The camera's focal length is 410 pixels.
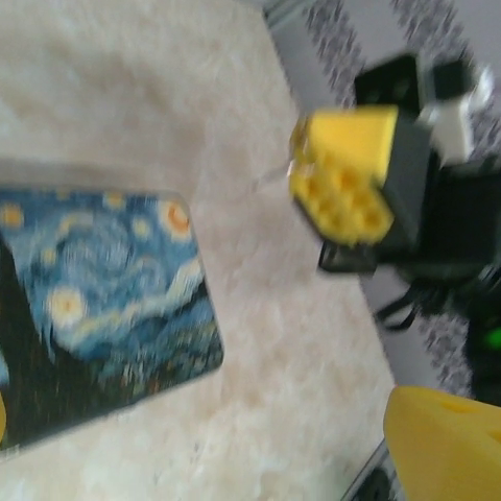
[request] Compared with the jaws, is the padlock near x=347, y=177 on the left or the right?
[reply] Right.
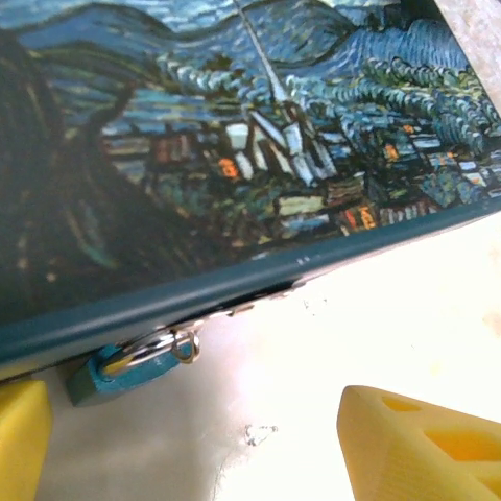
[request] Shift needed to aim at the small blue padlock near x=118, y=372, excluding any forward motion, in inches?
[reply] The offset is 0.7 inches left and 0.3 inches up.
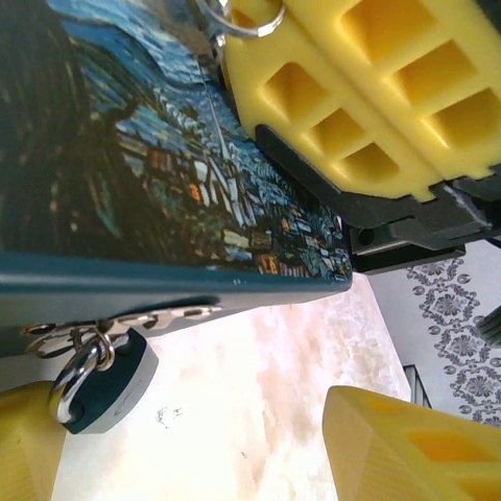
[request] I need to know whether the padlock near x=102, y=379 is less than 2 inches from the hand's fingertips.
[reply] yes
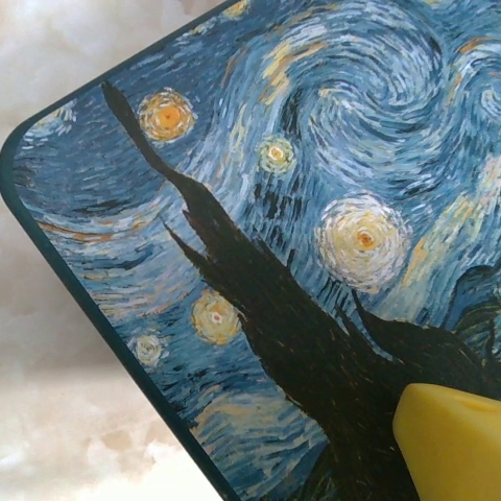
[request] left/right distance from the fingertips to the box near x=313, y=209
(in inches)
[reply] Best guess: 1.1 inches right.
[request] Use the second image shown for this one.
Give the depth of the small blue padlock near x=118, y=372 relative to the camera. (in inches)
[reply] It's about 3.6 inches away.
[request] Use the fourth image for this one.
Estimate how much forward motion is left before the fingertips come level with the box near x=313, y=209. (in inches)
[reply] 0.9 inches.
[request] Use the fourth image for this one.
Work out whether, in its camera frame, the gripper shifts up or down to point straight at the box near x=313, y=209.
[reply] I'd say up.
